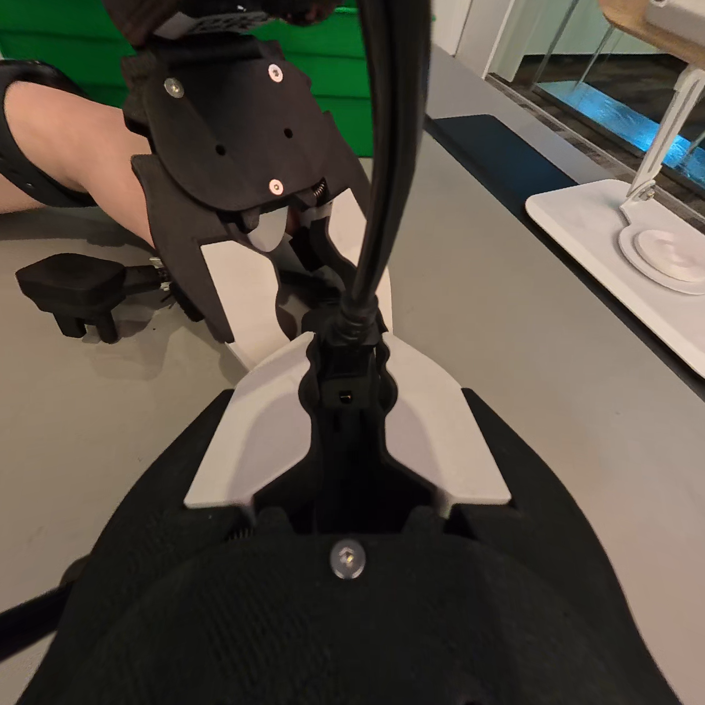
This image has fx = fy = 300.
### Note to self: check how much farther the surface at x=438, y=15 is from the camera than the surface at x=60, y=483. Use a full sentence.
Seen from the camera, the surface at x=438, y=15 lies further off than the surface at x=60, y=483 by about 221.6 centimeters.

### Note to self: check how much farther the surface at x=174, y=423 is from the camera than the surface at x=648, y=674. Use a full sentence.
Seen from the camera, the surface at x=174, y=423 lies further off than the surface at x=648, y=674 by about 11.3 centimeters.

### How far away does the black plug located at x=345, y=385 sit from the point where this was shot? Use a full sentence.
The estimated depth of the black plug located at x=345, y=385 from the camera is 13.1 centimeters.

### Camera-to-surface at x=614, y=128 range? Use a full sentence.
The surface at x=614, y=128 is at a depth of 231.3 centimeters.

### Who's farther from the camera here, the surface at x=270, y=472 or the surface at x=323, y=423? Use a full sentence.
Between the surface at x=270, y=472 and the surface at x=323, y=423, the greater distance from the camera belongs to the surface at x=323, y=423.

